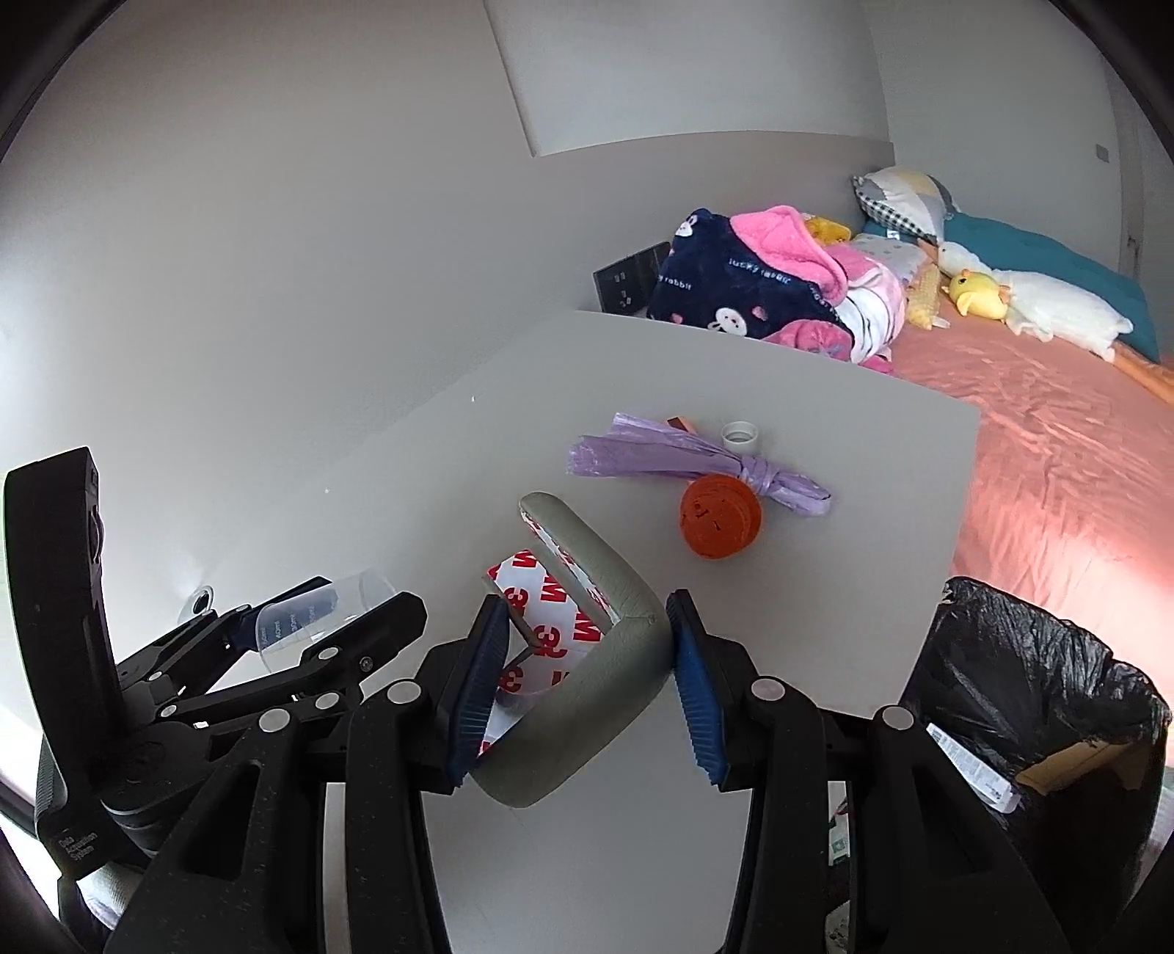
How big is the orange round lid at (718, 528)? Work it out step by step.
True span ≈ 4.3 cm
Edges: (714, 559), (726, 476)
Apparent span = √((726 - 714)² + (559 - 476)²) = 84 px
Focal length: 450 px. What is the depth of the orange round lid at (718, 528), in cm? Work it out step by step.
Distance = focal length · true span / apparent span = 450 · 4.3 / 84 = 23.0 cm
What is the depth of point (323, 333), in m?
0.365
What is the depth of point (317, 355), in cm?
36.9
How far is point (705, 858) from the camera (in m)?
0.134
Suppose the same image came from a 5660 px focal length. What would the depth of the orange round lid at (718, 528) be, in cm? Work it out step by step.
Distance = focal length · true span / apparent span = 5660 · 4.3 / 84 = 289.7 cm
